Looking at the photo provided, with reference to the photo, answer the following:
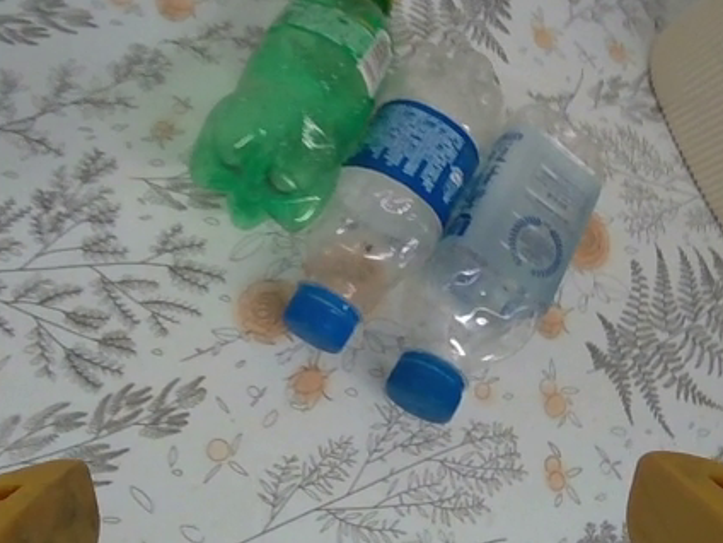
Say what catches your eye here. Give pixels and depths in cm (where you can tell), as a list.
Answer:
- clear bottle (502, 256)
- blue-labelled bottle (391, 212): 28.5 cm
- green bottle (297, 103): 26.6 cm

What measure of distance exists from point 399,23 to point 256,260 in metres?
0.168

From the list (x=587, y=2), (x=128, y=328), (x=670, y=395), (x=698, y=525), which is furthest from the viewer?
(x=587, y=2)

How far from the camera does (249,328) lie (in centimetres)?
30.5

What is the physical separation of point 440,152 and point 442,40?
0.402 ft

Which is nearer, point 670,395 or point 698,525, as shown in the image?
point 698,525

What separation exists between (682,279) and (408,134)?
0.711 ft

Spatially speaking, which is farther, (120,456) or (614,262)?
(614,262)

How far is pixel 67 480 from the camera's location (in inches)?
3.42

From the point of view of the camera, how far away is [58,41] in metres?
0.304

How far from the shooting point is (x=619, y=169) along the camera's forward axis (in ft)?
1.350

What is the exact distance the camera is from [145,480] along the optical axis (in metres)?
0.274

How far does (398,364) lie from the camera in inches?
11.58

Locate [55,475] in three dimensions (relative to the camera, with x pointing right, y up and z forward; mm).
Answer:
(-39, -26, 85)

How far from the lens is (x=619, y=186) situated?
1.339 feet

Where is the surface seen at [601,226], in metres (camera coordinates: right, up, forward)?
(0.140, 0.027, 0.394)

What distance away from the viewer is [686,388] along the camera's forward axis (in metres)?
0.387
